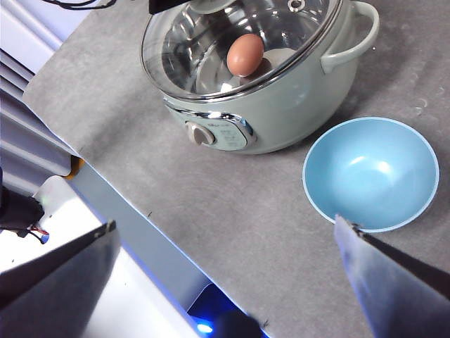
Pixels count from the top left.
(1) Scrolling through this picture from its upper end, which of the steamer or the brown egg @ (245, 53) do you come across first?
Solution: the brown egg
(2) Would nudging the steamer a little to the right in the camera's view make the gap between the steamer and the gripper larger or smaller?
Solution: larger
